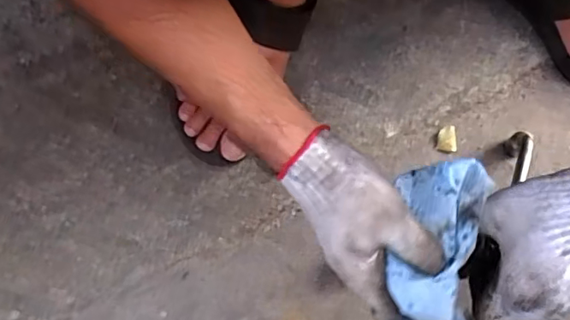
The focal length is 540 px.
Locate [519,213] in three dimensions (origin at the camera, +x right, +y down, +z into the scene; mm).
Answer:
(148, 34, 328)

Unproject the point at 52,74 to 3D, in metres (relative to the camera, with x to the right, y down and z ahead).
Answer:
(-0.236, -0.086, 0.592)

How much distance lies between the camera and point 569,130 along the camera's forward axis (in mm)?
606

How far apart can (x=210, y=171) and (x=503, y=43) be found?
36.8cm

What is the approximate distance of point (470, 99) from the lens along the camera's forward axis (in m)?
0.616

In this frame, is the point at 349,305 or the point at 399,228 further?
the point at 349,305

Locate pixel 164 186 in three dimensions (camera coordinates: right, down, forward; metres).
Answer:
(-0.121, 0.028, 0.573)

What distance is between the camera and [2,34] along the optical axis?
59.8 centimetres

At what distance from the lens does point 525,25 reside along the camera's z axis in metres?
0.632

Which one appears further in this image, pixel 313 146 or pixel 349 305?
pixel 349 305

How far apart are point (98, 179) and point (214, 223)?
0.123 metres

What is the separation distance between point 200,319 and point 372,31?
14.26 inches

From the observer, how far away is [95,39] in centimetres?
59.8

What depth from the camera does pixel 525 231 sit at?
1.055 feet

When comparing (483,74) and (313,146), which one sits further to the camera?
(483,74)

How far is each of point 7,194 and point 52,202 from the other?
4.4 cm

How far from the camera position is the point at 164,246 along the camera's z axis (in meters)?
0.569

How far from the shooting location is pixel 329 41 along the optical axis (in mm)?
610

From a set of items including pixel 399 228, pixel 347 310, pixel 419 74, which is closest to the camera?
pixel 399 228

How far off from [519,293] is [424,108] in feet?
1.062

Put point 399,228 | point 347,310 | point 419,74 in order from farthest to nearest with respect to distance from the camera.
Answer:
point 419,74
point 347,310
point 399,228

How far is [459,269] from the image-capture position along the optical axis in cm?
34.6

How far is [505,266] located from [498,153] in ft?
0.963
